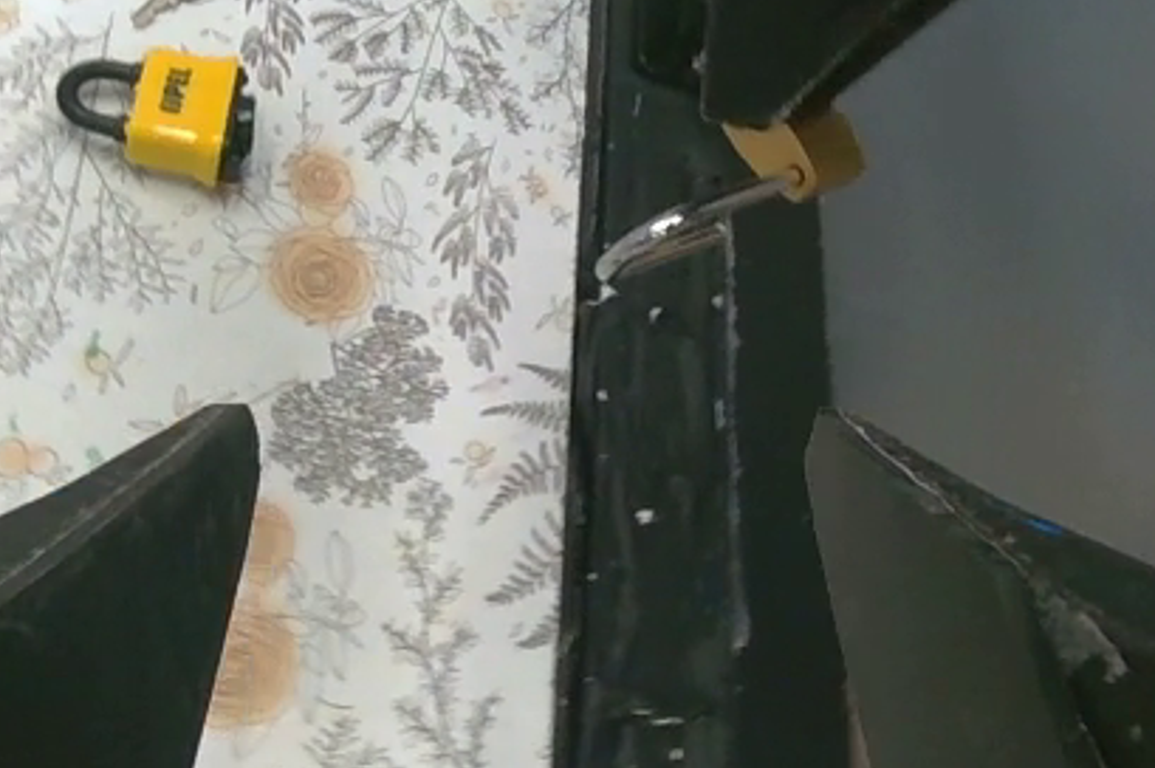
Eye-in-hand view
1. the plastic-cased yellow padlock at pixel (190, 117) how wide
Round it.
0.05 metres
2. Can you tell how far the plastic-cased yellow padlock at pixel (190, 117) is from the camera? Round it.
0.40 metres
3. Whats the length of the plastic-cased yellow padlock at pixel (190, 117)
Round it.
0.07 metres
